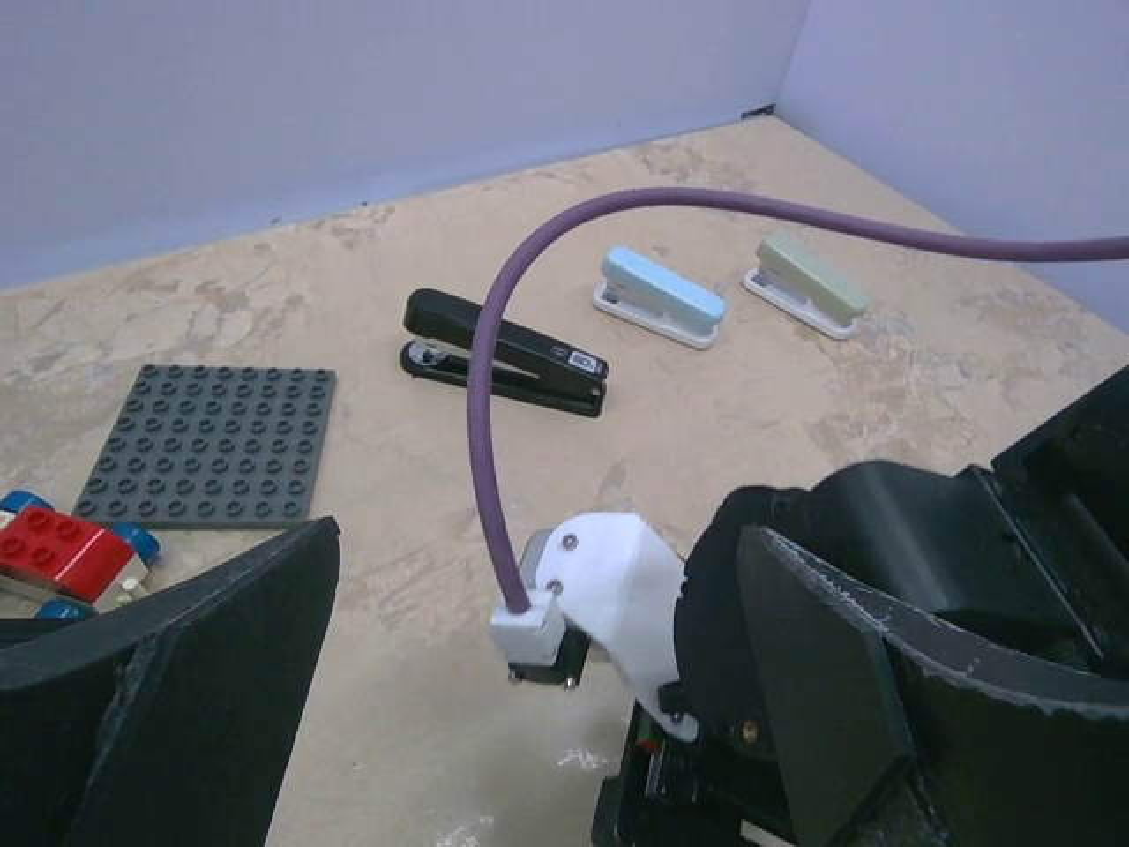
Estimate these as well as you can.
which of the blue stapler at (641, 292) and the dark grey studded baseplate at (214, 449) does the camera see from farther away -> blue stapler
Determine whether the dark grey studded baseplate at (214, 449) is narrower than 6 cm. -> No
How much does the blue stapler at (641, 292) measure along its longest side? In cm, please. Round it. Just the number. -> 10
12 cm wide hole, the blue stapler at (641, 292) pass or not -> Yes
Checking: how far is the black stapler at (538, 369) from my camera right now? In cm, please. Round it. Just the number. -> 48
